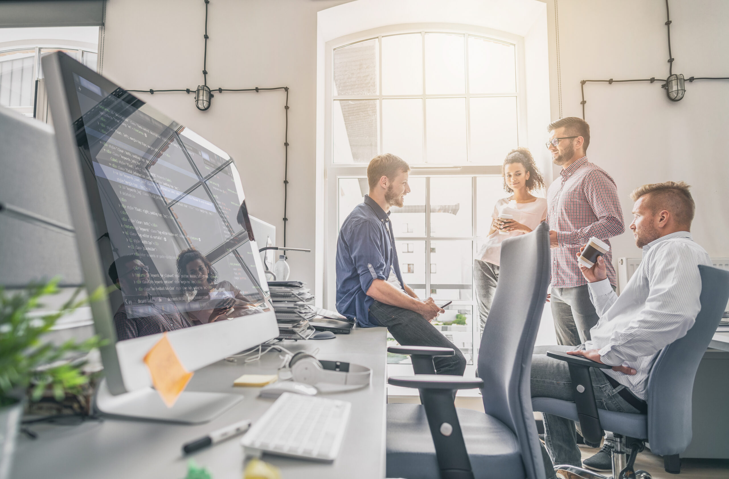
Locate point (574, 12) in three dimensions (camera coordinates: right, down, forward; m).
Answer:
(1.51, -1.64, 2.73)

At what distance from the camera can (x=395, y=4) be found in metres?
2.87

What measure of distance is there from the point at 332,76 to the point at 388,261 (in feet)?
5.89

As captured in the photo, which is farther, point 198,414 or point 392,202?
point 392,202

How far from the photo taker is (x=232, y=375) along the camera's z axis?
2.72 feet

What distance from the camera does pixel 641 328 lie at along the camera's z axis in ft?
4.25

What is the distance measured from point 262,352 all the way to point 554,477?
1.19 m

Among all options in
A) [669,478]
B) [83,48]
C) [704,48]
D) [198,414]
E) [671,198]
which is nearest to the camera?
[198,414]

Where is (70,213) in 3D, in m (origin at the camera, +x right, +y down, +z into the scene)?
(-0.37, -0.03, 0.48)

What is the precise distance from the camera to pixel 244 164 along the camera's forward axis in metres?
2.80

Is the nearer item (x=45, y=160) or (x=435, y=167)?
(x=45, y=160)

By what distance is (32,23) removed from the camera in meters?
3.06

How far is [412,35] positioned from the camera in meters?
3.10

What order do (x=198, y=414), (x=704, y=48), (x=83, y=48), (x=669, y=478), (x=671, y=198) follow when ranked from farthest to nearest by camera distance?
(x=83, y=48), (x=704, y=48), (x=669, y=478), (x=671, y=198), (x=198, y=414)

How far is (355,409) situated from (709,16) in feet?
12.2

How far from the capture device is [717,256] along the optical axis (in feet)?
8.25

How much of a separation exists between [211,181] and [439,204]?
88.6 inches

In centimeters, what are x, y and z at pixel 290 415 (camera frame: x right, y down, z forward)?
(-10, 25, 53)

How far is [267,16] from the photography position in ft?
9.39

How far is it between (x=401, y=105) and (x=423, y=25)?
0.69 meters

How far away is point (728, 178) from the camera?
258 cm

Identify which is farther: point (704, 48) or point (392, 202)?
point (704, 48)

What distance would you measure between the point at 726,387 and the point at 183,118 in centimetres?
380
